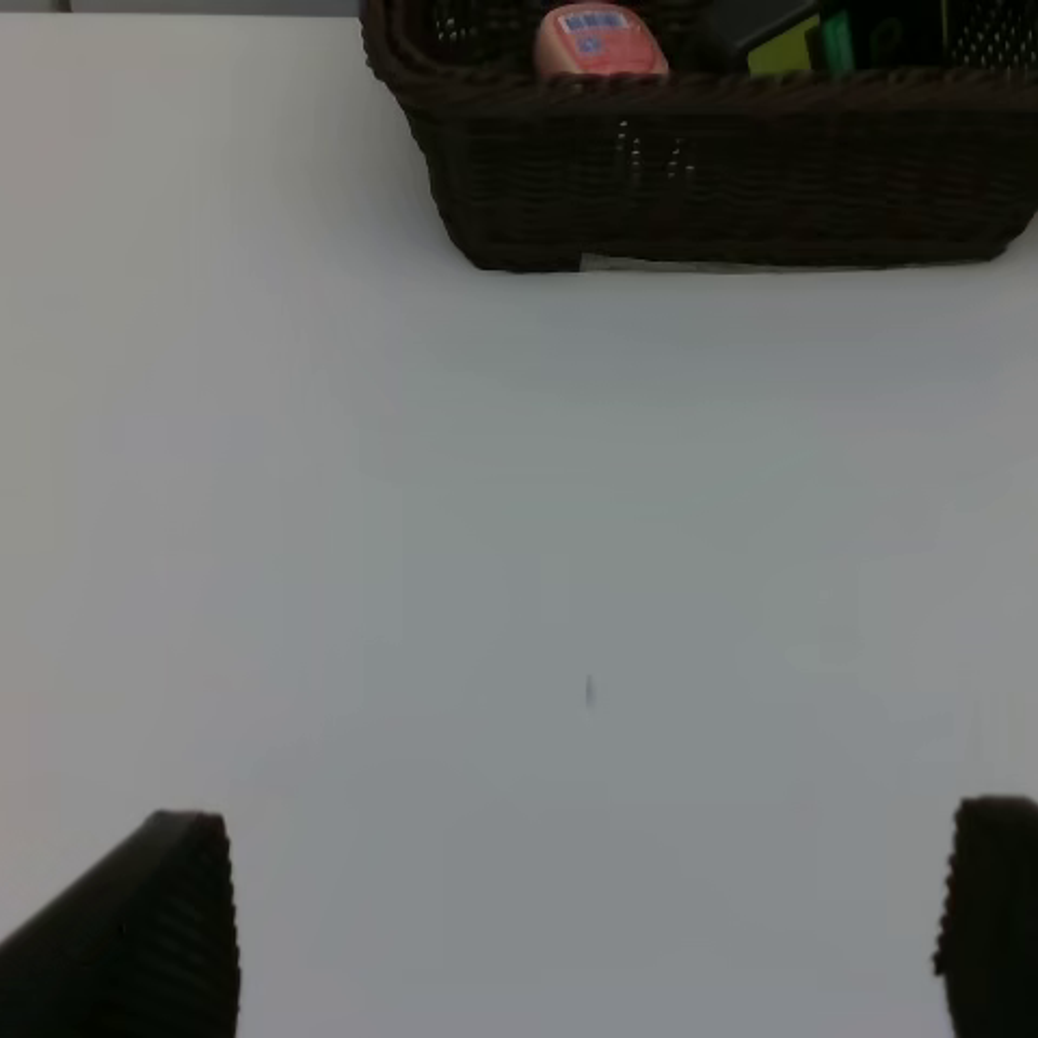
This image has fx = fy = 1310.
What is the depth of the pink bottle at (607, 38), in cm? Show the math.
Physical size ≈ 5.1 cm
Opposite edges: (536, 40), (653, 38)
Size in pixels = √((653 − 536)² + (40 − 38)²) = 117 px
Distance = focal length × physical size ÷ size in pixels = 1310 × 5.1 ÷ 117 = 57.1 cm
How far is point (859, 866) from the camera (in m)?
0.401
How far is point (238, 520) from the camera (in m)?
0.467
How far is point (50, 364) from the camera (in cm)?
50.6
